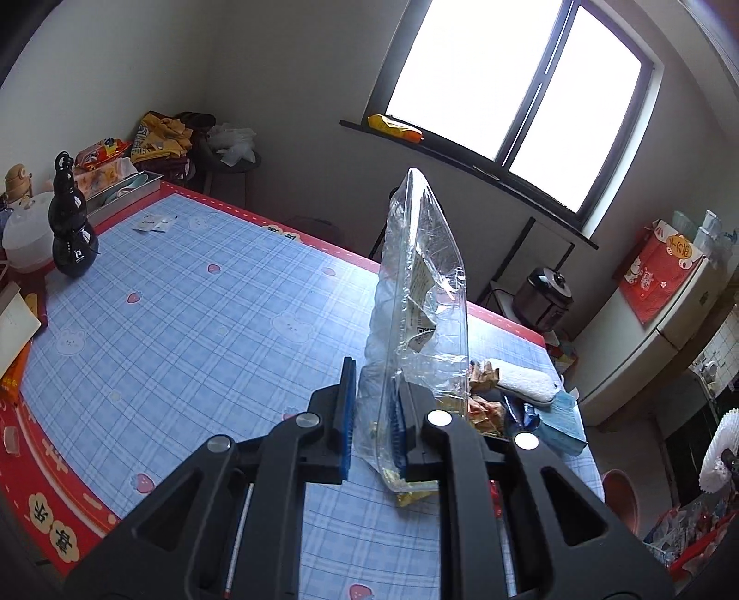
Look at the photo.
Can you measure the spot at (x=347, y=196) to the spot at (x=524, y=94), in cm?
108.9 cm

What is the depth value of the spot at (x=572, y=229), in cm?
127.6 cm

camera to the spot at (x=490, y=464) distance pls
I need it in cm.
6.1 cm

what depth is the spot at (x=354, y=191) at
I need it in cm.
129.3 cm

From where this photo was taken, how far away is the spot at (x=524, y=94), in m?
1.009 m

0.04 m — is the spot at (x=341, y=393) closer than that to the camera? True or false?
False

